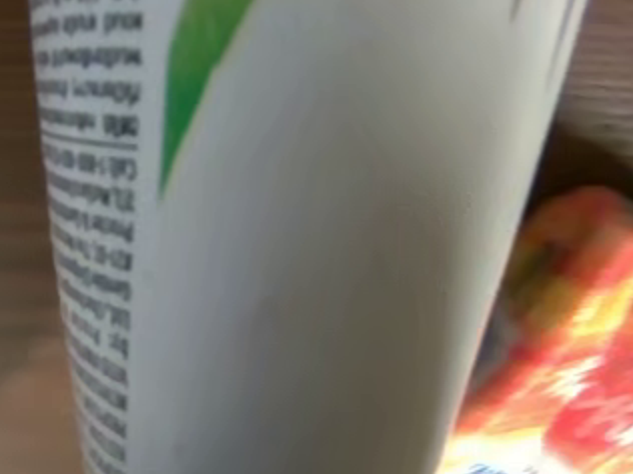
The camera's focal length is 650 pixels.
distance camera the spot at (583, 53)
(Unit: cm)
Its depth is about 13.3 cm.

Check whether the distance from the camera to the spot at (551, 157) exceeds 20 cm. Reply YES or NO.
NO

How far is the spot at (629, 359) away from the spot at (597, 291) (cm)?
Somewhere around 1.7 cm.

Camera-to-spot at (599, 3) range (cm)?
12.9 cm from the camera.

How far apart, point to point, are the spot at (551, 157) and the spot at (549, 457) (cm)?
Around 6.3 cm, point to point.

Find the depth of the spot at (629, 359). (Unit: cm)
About 13.3 cm from the camera.

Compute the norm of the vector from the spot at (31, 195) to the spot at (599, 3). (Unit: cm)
Just about 11.7 cm.

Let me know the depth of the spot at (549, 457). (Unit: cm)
Estimated at 14.4 cm.

